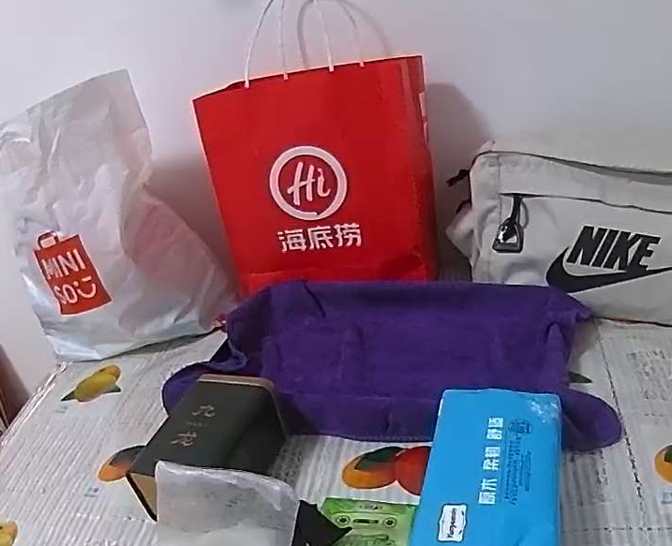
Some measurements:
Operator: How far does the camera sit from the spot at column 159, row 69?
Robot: 71.9 centimetres
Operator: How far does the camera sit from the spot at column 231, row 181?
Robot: 64.8 centimetres
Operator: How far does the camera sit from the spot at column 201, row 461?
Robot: 39.1 centimetres
